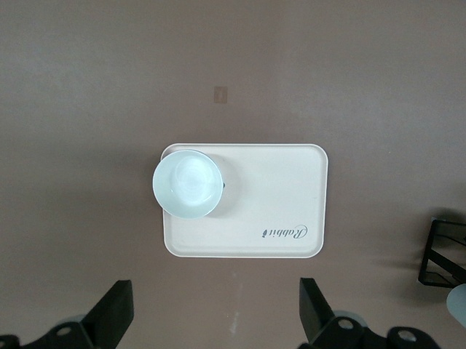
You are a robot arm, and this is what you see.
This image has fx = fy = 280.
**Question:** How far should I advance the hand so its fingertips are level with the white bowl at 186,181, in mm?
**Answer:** I'd say 353 millimeters.

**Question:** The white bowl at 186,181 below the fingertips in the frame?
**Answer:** No.

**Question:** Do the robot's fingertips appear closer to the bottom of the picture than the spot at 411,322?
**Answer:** No.

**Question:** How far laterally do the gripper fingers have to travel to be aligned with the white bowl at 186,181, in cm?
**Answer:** 7.9 centimeters left to line up with the white bowl at 186,181.

